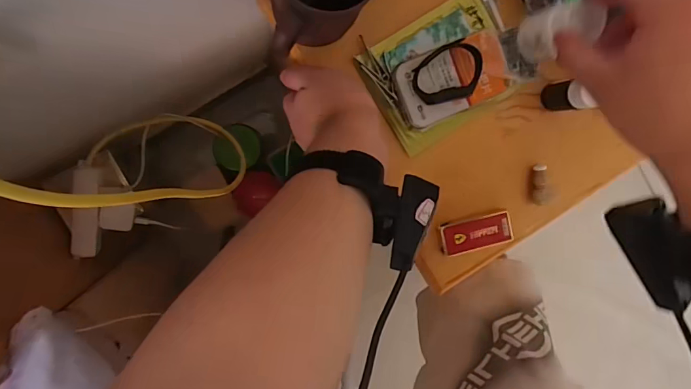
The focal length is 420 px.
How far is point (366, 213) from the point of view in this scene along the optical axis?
0.304m

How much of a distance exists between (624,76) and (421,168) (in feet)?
0.658

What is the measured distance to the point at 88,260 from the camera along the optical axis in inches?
21.17

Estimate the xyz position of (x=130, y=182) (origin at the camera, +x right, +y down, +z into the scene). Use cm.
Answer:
(-29.6, -1.7, 55.3)

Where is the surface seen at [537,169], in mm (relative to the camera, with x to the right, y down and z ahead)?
(200, -27, 450)

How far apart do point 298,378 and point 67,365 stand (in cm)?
34.9

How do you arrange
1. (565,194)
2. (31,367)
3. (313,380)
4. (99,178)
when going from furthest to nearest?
(99,178), (565,194), (31,367), (313,380)

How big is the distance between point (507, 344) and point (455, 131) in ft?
1.045

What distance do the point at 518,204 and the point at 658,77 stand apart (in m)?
0.234

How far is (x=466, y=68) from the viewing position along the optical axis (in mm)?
406

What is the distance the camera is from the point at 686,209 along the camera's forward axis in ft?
0.796

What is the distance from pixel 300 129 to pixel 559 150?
0.908ft

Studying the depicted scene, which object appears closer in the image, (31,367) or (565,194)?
(31,367)

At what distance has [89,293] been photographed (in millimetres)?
514

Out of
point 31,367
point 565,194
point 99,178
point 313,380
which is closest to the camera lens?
point 313,380

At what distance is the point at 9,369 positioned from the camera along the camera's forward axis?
359 millimetres

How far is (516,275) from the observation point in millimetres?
662

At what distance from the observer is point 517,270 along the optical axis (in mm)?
667

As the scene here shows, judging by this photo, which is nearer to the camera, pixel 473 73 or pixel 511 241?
pixel 473 73

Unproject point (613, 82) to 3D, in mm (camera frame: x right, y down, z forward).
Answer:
(160, -68, 259)

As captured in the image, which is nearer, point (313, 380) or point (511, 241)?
point (313, 380)

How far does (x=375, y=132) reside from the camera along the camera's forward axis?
370 mm

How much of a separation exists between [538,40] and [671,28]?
117 mm
